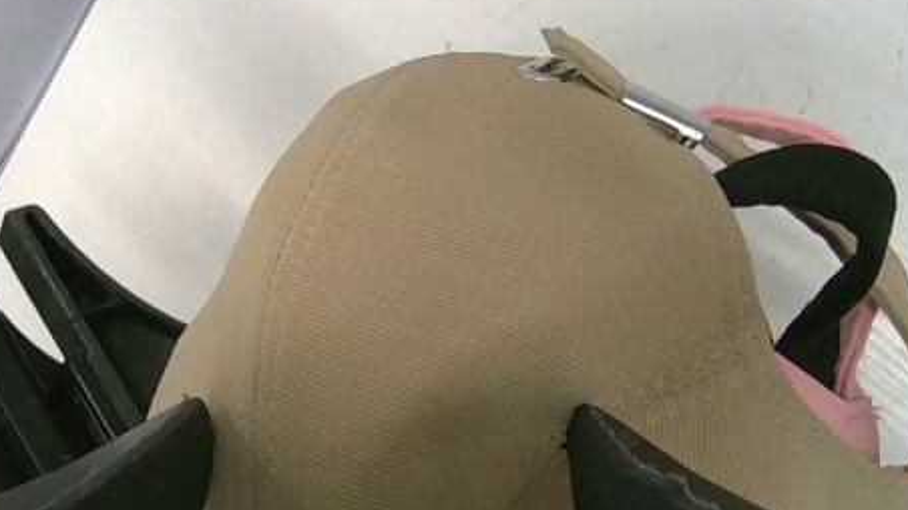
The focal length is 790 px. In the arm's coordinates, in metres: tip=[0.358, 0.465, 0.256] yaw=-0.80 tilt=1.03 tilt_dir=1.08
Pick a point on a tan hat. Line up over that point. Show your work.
Tan hat: at (483, 251)
Going straight down, the gripper lands at: (389, 422)
Gap right in the image: about 0.019 m
Gap up in the image: about 0.031 m
Image right, in the arm's axes = (cos(yaw), sin(yaw)) = (cos(-0.80), sin(-0.80)) = (0.697, -0.717)
Image up, in the arm's axes = (-sin(yaw), cos(yaw)) = (0.717, 0.697)
Move = gap right * image right + gap up * image up = 0.019 * (0.697, -0.717) + 0.031 * (0.717, 0.697) = (0.035, 0.008) m
New position = tip + move = (0.358, 0.465) + (0.035, 0.008) = (0.393, 0.473) m
Distance to move = sqrt(0.035^2 + 0.008^2) = 0.036 m
Lined up before the move (within 0.02 m)? 0.036 >= 0.02, so no
